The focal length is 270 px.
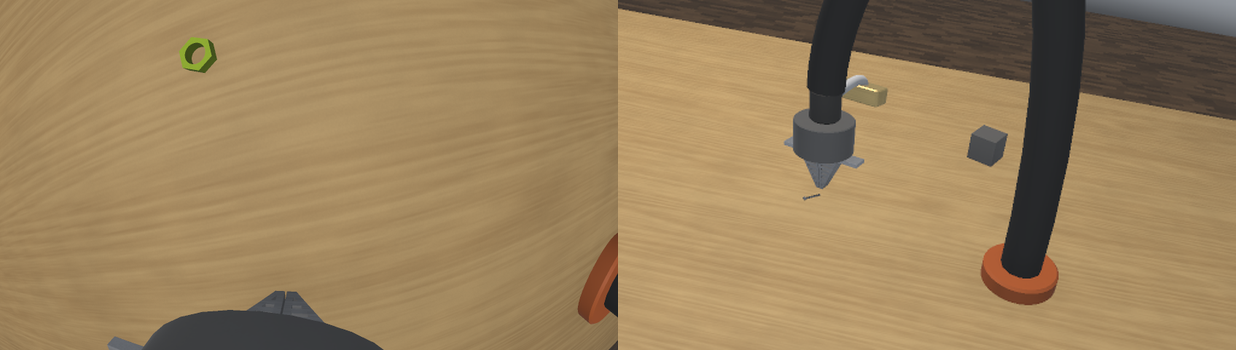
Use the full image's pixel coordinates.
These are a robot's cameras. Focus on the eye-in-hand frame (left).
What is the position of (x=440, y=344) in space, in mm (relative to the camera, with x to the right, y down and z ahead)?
(81, 104, 127)

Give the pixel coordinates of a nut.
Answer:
(191, 48)

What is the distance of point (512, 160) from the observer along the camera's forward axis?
0.105 meters

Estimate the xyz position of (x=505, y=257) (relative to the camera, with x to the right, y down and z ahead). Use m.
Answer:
(0.109, 0.046, 0.115)

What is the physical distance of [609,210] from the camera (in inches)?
4.43

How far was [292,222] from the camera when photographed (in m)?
0.109

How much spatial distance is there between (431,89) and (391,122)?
23 mm

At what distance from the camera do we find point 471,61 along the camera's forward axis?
0.096 m

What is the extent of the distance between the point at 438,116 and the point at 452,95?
0.47 inches

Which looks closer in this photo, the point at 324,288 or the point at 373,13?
the point at 373,13

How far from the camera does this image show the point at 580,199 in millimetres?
110

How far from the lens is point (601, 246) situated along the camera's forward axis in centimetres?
11.9

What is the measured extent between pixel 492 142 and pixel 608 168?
0.136m

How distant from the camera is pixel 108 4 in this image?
8.8 cm

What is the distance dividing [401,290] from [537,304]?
0.402ft

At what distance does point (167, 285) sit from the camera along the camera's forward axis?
11.7cm
